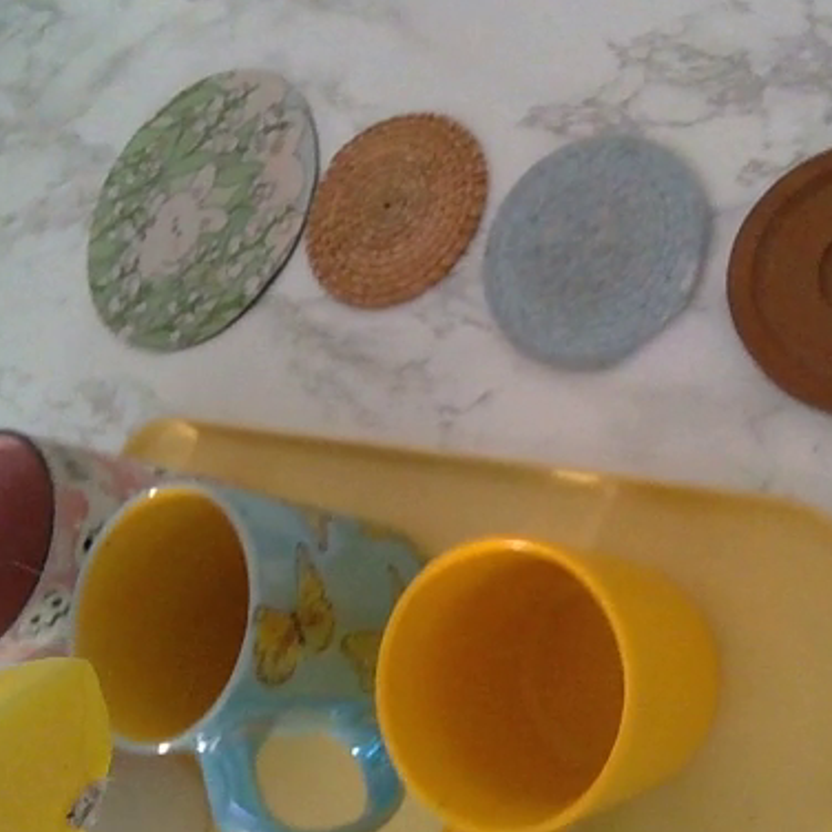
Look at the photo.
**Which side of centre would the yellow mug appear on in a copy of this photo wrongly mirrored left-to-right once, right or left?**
left

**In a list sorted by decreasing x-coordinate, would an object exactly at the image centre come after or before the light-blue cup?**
before

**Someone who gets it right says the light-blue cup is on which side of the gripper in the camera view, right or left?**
left

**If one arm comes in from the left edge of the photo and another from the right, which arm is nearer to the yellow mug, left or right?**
right

